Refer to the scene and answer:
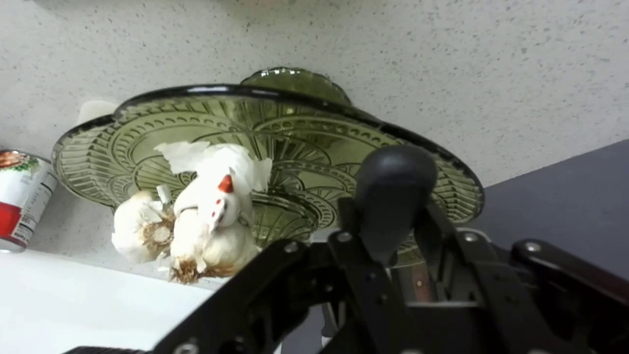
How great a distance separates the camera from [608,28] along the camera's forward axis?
0.828 ft

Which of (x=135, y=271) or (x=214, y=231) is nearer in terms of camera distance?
(x=214, y=231)

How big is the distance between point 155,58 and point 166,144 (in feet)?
0.509

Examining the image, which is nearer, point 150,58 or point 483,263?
point 483,263

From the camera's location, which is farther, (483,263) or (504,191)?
(504,191)

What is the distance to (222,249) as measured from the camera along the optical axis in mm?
192

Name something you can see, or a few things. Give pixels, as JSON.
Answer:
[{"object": "green glass cake stand", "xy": [236, 91]}]

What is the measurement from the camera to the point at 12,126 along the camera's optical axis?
1.367ft

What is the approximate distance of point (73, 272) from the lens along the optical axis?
52.6 centimetres

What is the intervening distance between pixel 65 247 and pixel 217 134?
456 mm

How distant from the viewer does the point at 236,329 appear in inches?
3.34

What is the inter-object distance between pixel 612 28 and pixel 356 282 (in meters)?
0.285

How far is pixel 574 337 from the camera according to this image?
105mm

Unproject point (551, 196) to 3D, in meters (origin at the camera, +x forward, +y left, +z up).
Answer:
(0.392, -0.255, -0.020)

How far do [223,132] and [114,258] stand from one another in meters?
0.454

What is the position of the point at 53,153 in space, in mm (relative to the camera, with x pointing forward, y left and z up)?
(221, 162, 15)

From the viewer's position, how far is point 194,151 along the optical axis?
0.204 meters

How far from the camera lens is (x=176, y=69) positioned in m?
0.318
